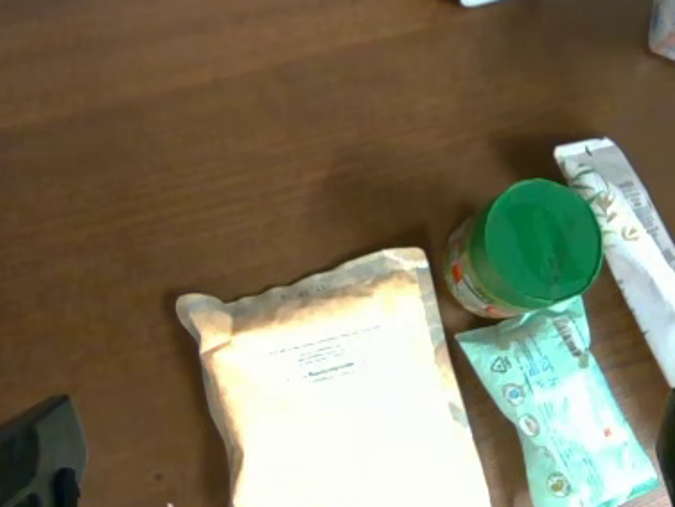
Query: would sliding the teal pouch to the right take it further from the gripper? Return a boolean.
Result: True
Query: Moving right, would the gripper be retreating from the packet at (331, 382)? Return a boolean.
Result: True
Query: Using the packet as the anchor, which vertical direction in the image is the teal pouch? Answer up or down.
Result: Down
